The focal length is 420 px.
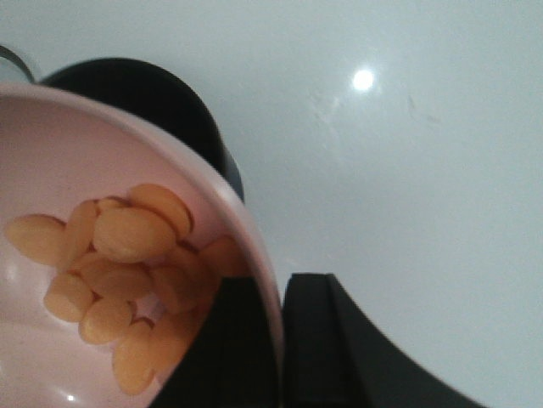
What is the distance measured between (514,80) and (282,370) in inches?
13.30

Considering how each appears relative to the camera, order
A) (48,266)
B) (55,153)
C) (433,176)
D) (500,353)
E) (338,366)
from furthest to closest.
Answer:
(433,176) → (500,353) → (48,266) → (55,153) → (338,366)

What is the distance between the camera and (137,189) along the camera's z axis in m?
0.143

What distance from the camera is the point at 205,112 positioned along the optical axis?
0.268 m

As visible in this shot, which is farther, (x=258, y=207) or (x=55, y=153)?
(x=258, y=207)

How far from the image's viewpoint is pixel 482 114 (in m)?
0.334

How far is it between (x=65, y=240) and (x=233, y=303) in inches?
3.19

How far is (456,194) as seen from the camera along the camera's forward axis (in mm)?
321

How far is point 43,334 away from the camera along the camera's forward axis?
6.24 inches

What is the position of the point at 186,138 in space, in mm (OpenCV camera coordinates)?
(-64, -43, 325)

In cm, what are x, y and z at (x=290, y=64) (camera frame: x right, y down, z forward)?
(1.9, -11.4, 36.7)

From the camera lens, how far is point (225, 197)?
0.108 metres

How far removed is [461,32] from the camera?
0.352 metres

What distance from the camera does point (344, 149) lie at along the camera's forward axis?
0.342 metres

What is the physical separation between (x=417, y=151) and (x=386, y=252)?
8.4 centimetres

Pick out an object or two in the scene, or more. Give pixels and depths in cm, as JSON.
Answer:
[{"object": "bowl", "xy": [51, 178], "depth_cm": 14.0}]

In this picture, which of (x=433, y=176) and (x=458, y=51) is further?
(x=458, y=51)

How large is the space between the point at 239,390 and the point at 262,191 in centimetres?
26.7
